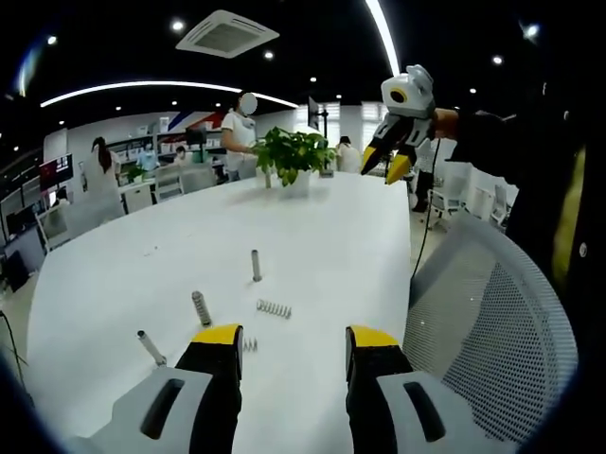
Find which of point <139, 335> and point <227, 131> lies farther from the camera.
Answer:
Point <227, 131> is farther.
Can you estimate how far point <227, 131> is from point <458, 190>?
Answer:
About 300.7 cm.
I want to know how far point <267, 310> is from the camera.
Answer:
It's 27.8 cm away.
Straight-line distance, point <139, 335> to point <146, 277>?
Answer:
That's roughly 23.8 cm.
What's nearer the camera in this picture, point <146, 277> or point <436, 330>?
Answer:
Pretty sure it's point <436, 330>.
